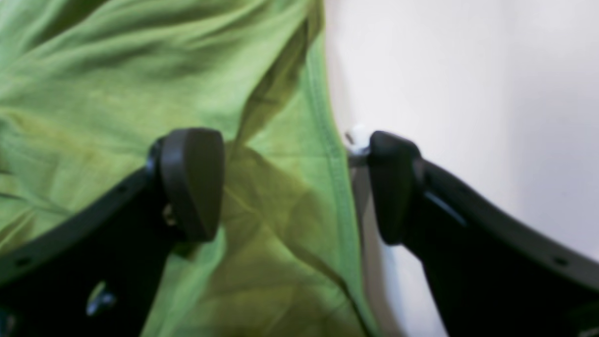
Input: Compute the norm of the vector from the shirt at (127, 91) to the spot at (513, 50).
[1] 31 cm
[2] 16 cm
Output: 2
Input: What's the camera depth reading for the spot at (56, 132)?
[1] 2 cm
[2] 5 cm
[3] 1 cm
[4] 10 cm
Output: 4
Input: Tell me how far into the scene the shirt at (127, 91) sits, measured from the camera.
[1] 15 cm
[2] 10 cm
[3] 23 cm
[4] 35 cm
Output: 2
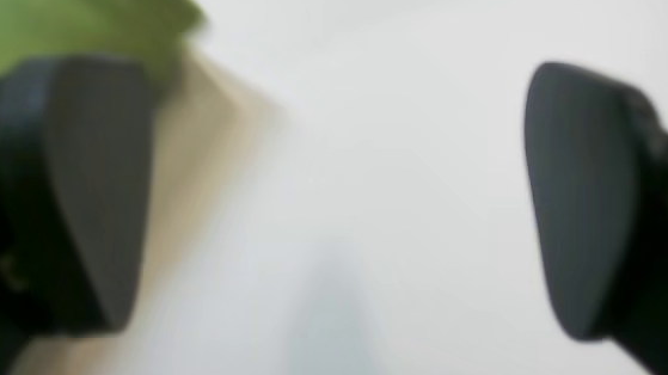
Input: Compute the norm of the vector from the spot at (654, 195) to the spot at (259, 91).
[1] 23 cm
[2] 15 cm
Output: 2
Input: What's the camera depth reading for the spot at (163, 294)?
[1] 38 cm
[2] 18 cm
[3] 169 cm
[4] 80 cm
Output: 2
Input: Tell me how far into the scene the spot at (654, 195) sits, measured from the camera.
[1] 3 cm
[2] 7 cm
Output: 2
